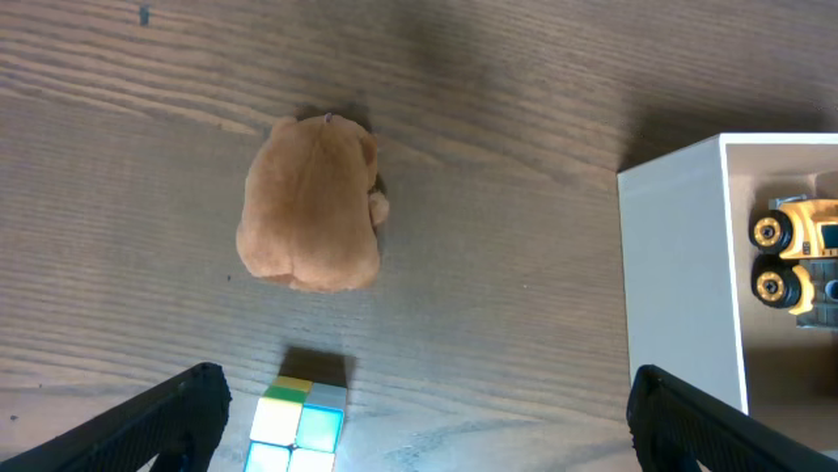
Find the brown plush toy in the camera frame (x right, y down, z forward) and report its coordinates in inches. (-2.4, 0.1, 9.0)
